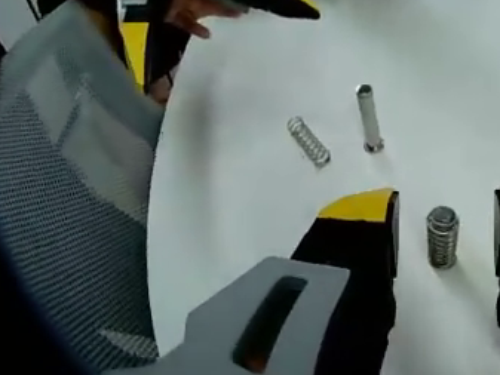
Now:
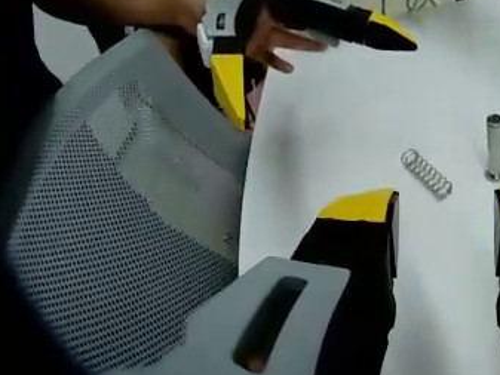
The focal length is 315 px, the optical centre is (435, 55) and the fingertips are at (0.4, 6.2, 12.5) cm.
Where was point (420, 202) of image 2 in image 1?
[302, 170]
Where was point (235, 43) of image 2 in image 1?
[144, 11]
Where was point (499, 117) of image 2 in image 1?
[369, 88]
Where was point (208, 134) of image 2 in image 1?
[123, 100]
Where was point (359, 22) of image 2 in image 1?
out of view
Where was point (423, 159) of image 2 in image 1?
[308, 128]
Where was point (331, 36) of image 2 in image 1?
[242, 3]
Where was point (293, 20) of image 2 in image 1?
out of view
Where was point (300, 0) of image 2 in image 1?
out of view
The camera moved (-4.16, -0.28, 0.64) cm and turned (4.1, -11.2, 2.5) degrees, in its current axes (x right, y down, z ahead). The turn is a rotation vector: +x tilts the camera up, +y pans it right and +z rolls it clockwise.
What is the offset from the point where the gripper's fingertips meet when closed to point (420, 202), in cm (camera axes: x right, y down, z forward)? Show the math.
Match in image 1: (302, 170)
Lens distortion: too large to triangulate
Depth by eye: about 21.7 cm
Right of the camera: about -1.1 cm
Down from the camera: about 10.9 cm
From the fingertips = (right, down, depth) - fingertips = (-1.1, 10.9, 21.7) - (0.4, 6.2, 12.5) = (-1.5, 4.7, 9.2) cm
Is that point where the fingertips would close? no
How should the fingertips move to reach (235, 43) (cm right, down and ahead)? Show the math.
Match in image 1: (144, 11)
Lens distortion: too large to triangulate
Depth by eye: about 17.9 cm
Right of the camera: about -13.4 cm
Down from the camera: about -0.8 cm
From the fingertips = (right, down, depth) - fingertips = (-13.4, -0.8, 17.9) - (0.4, 6.2, 12.5) = (-13.8, -7.0, 5.4) cm
Is that point where the fingertips would close? no
